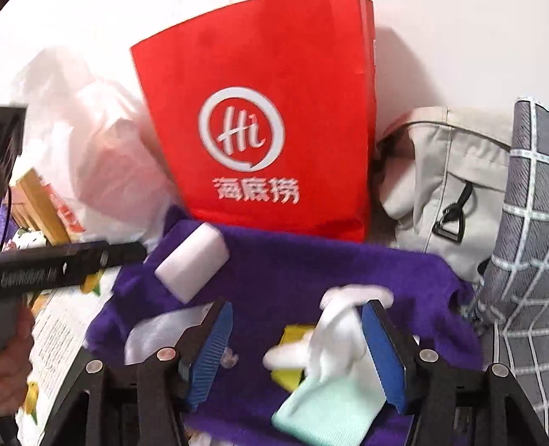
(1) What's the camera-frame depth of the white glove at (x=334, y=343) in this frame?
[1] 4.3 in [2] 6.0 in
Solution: [2] 6.0 in
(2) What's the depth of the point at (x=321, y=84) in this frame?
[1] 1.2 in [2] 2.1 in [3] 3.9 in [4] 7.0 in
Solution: [4] 7.0 in
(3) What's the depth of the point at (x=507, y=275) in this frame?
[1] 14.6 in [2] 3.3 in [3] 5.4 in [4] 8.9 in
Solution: [3] 5.4 in
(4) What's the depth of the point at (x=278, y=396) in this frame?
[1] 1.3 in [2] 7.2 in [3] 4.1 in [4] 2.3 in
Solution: [2] 7.2 in
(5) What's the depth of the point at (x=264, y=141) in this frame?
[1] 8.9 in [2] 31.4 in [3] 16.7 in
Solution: [1] 8.9 in
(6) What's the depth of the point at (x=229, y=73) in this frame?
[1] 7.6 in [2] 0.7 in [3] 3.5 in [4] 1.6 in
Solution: [1] 7.6 in
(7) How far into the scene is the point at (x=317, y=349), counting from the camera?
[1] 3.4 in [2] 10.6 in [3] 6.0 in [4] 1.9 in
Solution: [3] 6.0 in
